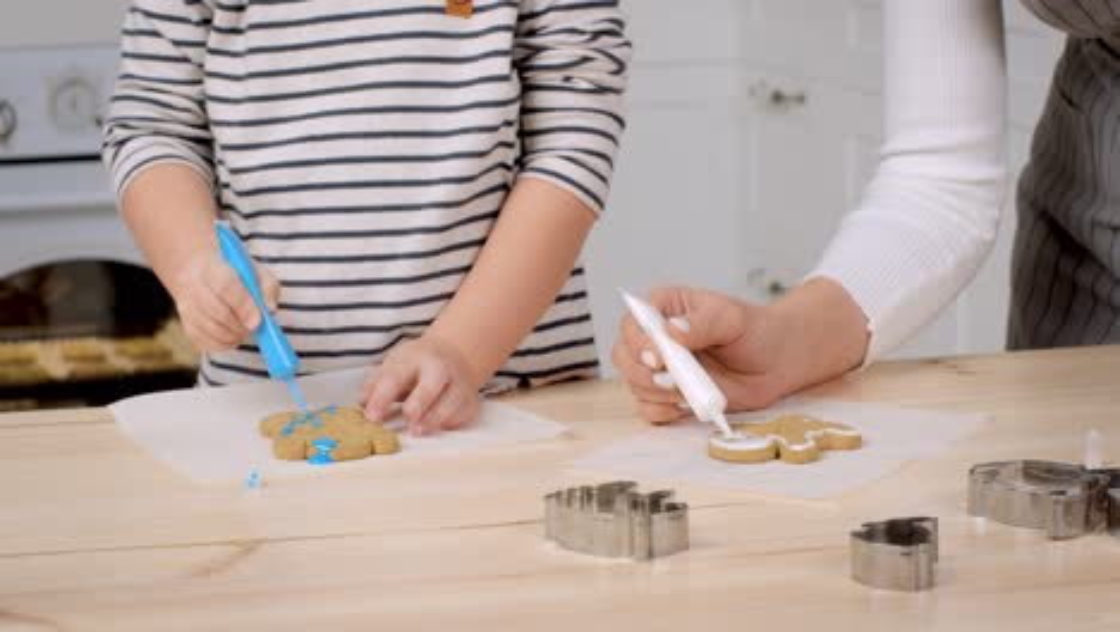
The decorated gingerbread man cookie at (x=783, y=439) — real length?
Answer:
0.10 m
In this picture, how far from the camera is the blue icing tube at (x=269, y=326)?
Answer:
1.96 m
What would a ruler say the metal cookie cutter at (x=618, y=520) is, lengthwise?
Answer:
0.08 m
